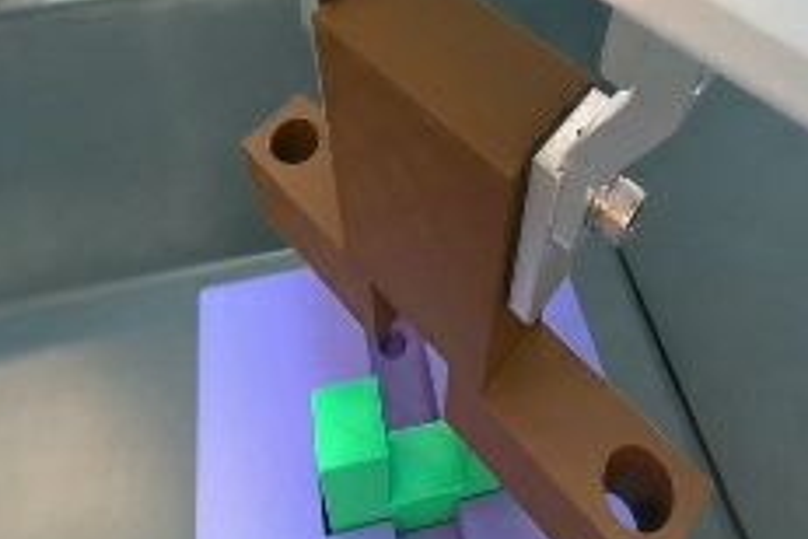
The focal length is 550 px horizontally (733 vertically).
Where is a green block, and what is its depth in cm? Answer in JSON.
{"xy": [351, 432], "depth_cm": 23.6}
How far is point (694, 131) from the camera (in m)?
0.381
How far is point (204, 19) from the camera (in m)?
0.328
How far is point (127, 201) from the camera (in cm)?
37.1
